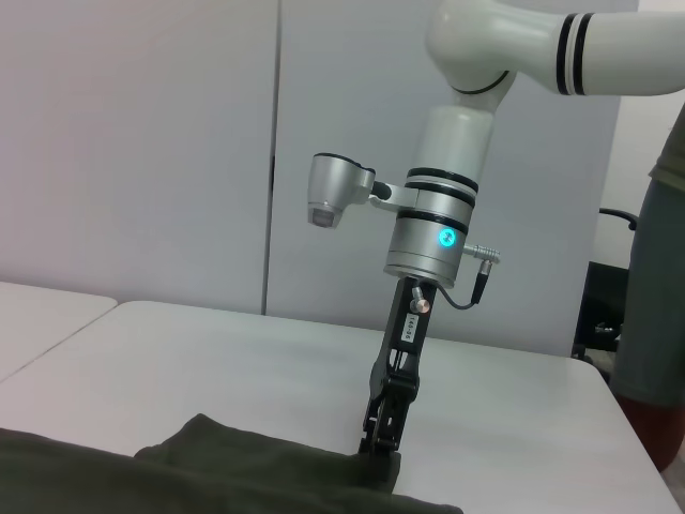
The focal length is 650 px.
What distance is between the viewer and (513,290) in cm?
79.3

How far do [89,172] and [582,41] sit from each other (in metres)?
0.60

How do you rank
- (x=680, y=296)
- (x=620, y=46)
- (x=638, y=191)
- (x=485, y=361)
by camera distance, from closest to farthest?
(x=620, y=46) < (x=485, y=361) < (x=680, y=296) < (x=638, y=191)

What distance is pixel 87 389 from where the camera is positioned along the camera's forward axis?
604mm

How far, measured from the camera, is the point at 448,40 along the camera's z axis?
471 millimetres

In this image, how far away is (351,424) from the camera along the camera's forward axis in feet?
1.91

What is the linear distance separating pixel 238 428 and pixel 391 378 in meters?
0.16

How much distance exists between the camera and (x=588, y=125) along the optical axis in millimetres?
736

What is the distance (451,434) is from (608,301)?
164.4 centimetres

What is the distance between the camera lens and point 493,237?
0.78 m

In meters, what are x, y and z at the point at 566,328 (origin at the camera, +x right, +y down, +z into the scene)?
(0.281, 0.082, 0.797)

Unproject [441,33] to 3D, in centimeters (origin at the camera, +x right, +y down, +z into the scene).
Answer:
(7.6, -16.4, 47.4)

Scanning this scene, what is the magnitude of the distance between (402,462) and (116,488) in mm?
220

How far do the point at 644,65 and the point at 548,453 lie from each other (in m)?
0.32

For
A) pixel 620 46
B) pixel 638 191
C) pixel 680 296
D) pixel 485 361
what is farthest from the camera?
pixel 638 191

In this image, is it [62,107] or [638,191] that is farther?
[638,191]

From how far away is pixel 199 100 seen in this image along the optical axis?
77.3 centimetres

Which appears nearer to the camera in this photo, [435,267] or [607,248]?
[435,267]

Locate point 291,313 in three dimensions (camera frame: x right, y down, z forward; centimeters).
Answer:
(-5.6, 6.7, 83.1)

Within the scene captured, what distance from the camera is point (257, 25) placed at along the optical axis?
743 mm

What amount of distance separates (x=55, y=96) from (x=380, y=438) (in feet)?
1.91

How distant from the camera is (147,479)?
1.512 ft

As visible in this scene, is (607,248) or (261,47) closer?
(261,47)
